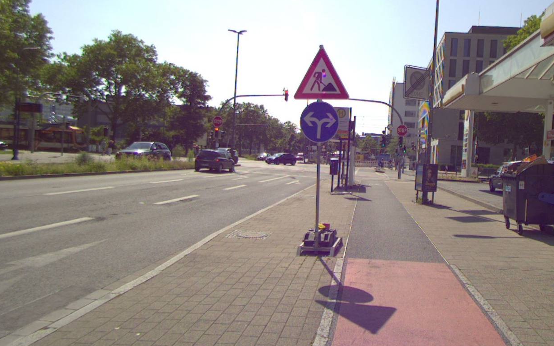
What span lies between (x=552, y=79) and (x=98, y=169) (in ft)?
74.0

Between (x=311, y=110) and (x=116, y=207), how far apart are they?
6.06 meters

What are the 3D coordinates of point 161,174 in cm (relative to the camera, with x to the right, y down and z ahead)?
(-534, 3, 2175)

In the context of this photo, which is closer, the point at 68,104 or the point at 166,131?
the point at 68,104

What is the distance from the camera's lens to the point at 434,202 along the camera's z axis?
13.5m

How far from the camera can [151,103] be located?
248 ft

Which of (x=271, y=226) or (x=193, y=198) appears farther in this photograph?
(x=193, y=198)

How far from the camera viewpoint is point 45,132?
204 ft

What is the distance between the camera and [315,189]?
17.6 metres

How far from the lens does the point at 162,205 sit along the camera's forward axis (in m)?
11.7

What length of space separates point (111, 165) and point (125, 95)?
53644mm

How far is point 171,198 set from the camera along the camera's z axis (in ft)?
42.9

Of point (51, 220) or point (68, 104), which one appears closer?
point (51, 220)

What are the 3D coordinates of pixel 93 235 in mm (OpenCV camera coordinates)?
(-2905, 964, 7612)

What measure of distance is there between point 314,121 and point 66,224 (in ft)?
16.1

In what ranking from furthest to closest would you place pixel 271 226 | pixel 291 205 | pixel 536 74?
pixel 536 74, pixel 291 205, pixel 271 226

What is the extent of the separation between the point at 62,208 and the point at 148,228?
2707mm

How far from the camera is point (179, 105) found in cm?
7793

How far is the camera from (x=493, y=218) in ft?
33.3

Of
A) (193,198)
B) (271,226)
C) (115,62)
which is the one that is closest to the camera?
(271,226)

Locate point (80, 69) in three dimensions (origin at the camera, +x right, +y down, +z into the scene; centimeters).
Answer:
(-2886, -1490, 7047)

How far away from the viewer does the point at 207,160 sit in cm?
2942

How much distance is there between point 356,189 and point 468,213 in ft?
23.1
